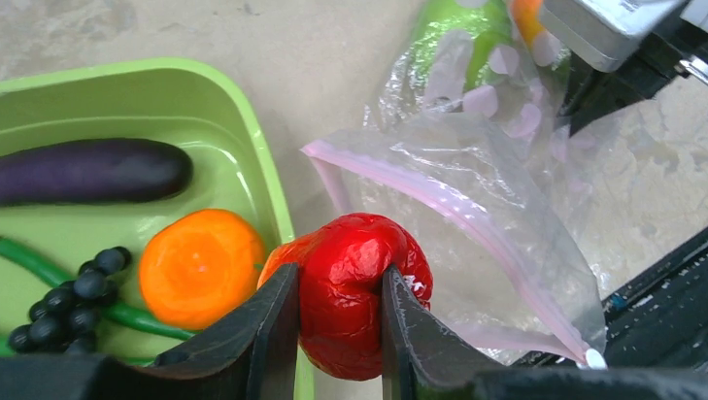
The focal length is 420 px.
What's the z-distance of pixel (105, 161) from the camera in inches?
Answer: The depth is 11.5 in.
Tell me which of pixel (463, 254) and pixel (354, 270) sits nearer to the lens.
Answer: Pixel (354, 270) is nearer the lens.
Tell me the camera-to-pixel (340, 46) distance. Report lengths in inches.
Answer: It's roughly 14.4 in from the lens.
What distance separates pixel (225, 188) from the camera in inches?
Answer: Maybe 13.2 in.
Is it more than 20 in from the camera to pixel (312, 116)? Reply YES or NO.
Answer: NO.
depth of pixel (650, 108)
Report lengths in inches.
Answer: 14.1 in, roughly.
